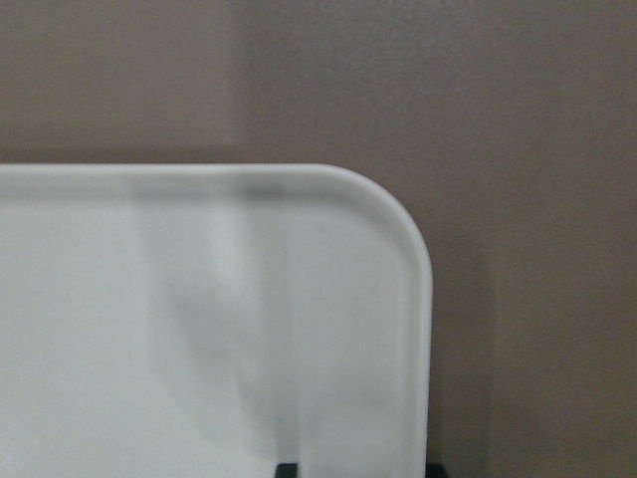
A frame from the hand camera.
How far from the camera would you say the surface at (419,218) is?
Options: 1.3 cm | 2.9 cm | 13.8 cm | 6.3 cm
13.8 cm
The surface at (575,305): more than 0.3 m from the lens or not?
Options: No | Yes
No
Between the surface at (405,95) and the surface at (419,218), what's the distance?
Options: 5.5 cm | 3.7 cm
3.7 cm
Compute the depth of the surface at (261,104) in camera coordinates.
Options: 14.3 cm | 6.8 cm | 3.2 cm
14.3 cm
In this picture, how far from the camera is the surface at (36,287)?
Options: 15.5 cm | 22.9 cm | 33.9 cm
15.5 cm
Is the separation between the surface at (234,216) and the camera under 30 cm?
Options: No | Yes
Yes
